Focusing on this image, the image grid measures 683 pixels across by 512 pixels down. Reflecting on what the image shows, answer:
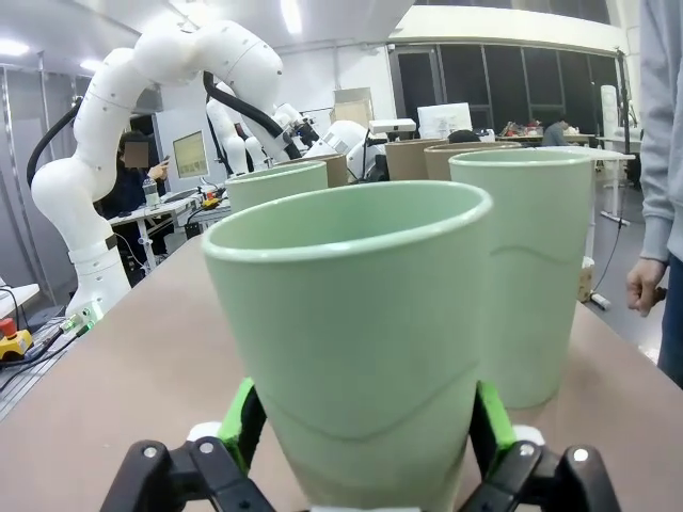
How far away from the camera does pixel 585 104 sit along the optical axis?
5.105 meters

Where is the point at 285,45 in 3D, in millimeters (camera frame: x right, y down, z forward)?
(-856, -3422, 5101)

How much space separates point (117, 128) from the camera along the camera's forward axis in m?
0.665

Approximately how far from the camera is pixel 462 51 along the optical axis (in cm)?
501.1

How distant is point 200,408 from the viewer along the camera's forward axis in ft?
0.927

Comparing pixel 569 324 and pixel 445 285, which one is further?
pixel 569 324

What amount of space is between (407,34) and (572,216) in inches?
236.04

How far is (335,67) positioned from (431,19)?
167.7cm

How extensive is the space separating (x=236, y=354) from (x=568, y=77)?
6848mm

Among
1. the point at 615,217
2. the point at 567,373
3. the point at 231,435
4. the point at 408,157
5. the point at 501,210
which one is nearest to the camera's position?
the point at 231,435

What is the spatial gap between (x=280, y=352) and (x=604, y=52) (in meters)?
7.489

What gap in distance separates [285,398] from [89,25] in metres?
4.539

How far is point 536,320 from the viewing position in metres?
0.201

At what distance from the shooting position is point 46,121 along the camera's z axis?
3218 mm

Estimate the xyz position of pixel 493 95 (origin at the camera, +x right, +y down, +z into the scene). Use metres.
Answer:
(2.367, -2.719, 5.219)

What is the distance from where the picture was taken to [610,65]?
15.752 ft

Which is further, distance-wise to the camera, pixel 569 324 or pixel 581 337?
pixel 581 337

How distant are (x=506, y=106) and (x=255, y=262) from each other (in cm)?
635.2

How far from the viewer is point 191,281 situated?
58.9cm

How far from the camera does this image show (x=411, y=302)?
0.228 ft

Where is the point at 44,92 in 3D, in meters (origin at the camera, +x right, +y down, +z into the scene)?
(-3.415, -2.040, 3.102)

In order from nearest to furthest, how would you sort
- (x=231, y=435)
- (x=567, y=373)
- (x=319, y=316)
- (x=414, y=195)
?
1. (x=319, y=316)
2. (x=231, y=435)
3. (x=414, y=195)
4. (x=567, y=373)

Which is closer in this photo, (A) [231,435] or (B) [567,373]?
(A) [231,435]
